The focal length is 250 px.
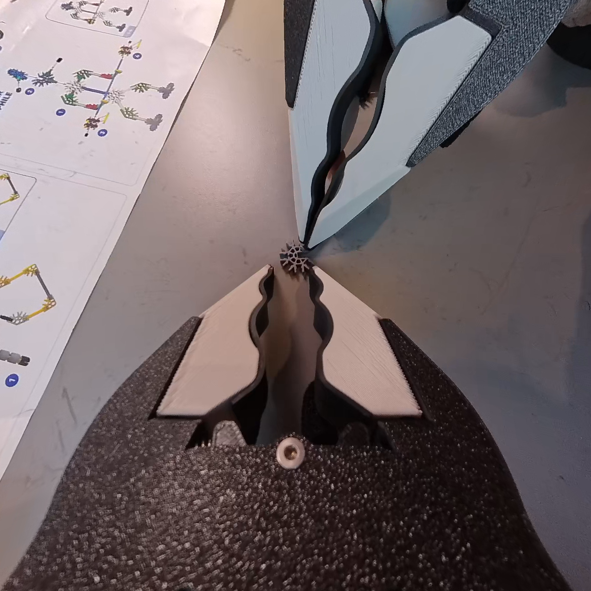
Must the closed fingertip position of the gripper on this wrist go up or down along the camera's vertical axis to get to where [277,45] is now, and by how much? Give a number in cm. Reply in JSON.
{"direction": "up", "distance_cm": 19.2}

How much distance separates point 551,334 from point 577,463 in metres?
0.068

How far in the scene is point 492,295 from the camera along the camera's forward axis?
154 millimetres

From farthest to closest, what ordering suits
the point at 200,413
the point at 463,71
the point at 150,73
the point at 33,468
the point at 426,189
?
the point at 150,73 > the point at 426,189 > the point at 33,468 > the point at 463,71 > the point at 200,413

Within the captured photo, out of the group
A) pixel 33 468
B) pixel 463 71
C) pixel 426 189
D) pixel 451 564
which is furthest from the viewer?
pixel 426 189

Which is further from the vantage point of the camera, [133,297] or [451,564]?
[133,297]

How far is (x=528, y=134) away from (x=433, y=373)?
0.224 metres

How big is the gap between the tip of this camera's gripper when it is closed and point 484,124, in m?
0.185

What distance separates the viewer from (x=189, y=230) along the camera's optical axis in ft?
0.531

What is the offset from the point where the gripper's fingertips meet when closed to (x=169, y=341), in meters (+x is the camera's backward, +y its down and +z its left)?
(0.068, 0.030, 0.043)

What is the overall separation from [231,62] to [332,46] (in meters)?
0.153

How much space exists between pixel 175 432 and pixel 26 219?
0.641 ft

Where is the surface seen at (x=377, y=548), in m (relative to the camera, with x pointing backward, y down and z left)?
(-0.040, 0.041, -0.013)

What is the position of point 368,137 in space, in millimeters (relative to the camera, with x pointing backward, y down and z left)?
(-104, -66, -31)

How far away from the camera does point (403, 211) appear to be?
16.8cm

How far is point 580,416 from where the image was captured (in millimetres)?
137

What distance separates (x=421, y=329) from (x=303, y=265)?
0.080 meters

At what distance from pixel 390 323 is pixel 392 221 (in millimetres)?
98

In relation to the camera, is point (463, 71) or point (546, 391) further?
point (546, 391)

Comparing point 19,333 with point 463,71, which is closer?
point 463,71

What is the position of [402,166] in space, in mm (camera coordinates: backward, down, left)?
(-105, -54, -45)

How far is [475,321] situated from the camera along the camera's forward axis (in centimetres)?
15.0

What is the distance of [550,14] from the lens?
2.82 inches

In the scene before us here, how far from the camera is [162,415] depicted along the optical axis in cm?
6.3

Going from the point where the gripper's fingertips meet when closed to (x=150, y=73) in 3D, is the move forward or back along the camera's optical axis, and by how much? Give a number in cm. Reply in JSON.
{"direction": "forward", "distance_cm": 4.1}

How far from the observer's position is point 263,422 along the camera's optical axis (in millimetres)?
134

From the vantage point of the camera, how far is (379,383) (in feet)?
0.234
